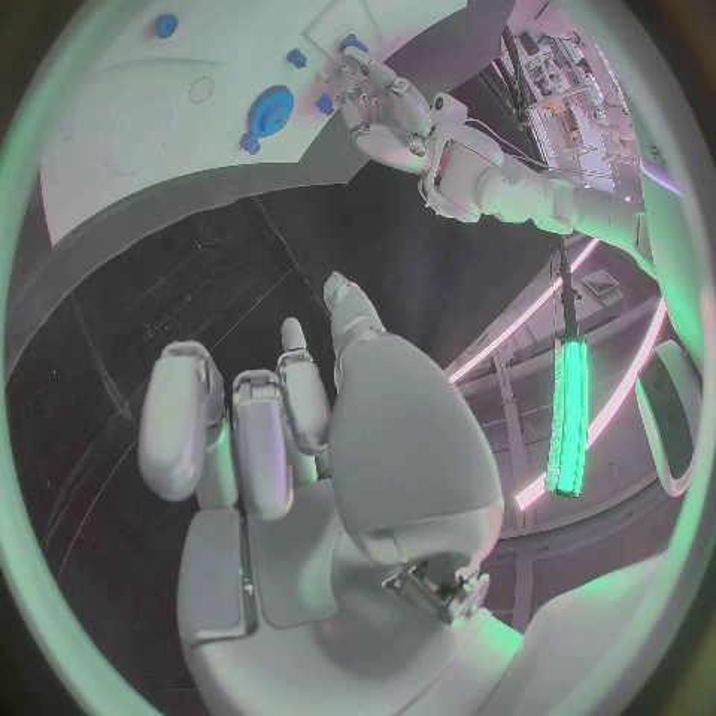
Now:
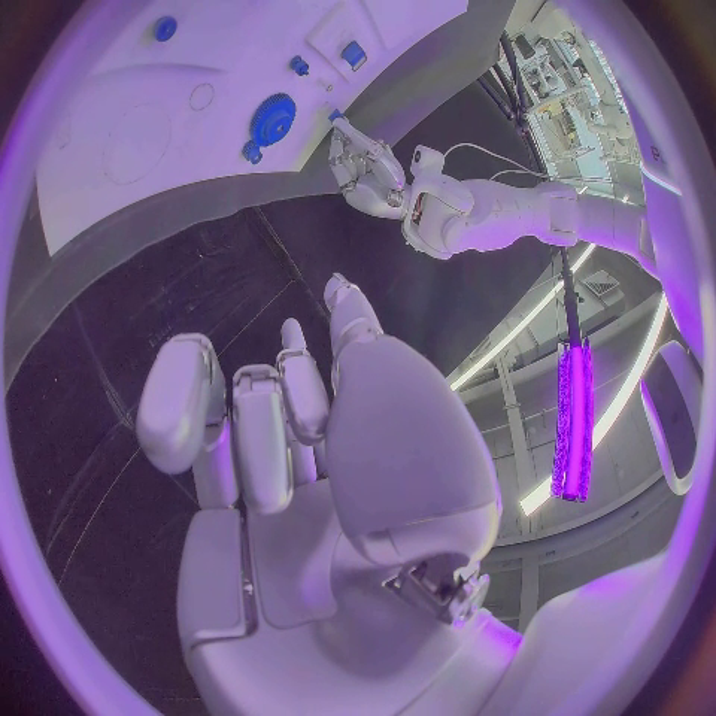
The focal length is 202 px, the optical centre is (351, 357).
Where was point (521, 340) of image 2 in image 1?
[519, 336]
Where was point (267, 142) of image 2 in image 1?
[266, 133]
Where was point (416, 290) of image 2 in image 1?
[414, 282]
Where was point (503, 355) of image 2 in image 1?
[501, 350]
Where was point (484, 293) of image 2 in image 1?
[482, 287]
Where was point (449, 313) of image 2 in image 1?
[447, 307]
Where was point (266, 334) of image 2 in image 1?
[265, 326]
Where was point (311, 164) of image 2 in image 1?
[308, 156]
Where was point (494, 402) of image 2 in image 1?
[491, 397]
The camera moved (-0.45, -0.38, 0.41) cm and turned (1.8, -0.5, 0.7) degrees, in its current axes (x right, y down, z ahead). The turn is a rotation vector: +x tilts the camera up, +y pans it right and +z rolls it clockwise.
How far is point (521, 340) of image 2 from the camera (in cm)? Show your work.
Same point in image 1: (519, 336)
Lens distortion: too large to triangulate
Depth ≈ 253.0 cm
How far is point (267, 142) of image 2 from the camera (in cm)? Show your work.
Same point in image 1: (266, 133)
Lens distortion: too large to triangulate
Depth ≈ 18.5 cm
